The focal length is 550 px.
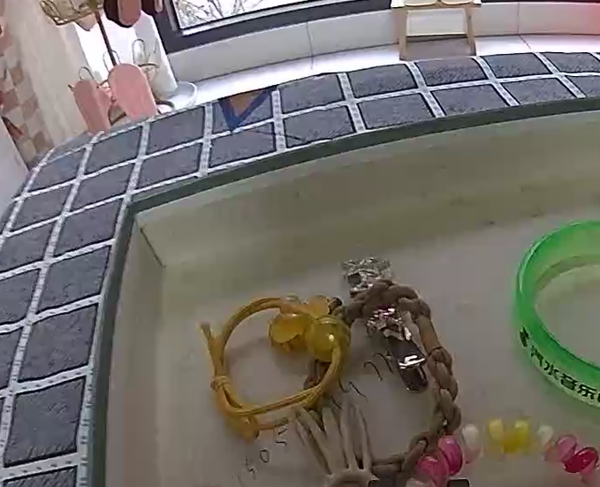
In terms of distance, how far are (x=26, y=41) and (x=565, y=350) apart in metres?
1.822

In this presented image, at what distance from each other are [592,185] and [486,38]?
1776mm

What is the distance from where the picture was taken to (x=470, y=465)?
0.432 ft

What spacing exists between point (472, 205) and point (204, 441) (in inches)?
5.34

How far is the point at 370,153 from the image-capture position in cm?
21.4

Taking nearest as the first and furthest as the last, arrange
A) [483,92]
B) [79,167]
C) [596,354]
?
1. [596,354]
2. [483,92]
3. [79,167]

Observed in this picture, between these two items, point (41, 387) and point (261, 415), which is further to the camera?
point (41, 387)

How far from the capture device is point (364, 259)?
0.202 metres

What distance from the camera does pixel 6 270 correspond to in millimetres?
268

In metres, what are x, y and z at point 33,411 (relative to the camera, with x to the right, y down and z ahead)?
(-0.109, 0.059, 0.191)

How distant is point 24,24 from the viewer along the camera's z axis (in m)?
1.477

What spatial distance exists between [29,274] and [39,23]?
1604 millimetres

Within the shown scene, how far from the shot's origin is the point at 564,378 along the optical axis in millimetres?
137

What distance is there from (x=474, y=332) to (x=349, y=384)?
4.4 centimetres

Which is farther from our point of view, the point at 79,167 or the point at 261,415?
the point at 79,167

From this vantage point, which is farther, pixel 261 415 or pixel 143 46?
pixel 143 46

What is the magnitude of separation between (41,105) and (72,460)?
1789 mm

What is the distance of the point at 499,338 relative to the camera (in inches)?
6.39

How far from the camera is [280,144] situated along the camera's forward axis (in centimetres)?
29.3

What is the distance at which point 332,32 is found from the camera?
5.975 feet

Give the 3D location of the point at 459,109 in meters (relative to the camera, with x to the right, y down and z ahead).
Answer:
(0.084, -0.076, 0.287)

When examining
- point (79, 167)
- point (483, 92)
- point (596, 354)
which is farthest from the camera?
point (79, 167)

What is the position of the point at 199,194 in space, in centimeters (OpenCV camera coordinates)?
(-4.0, -2.0, 21.6)
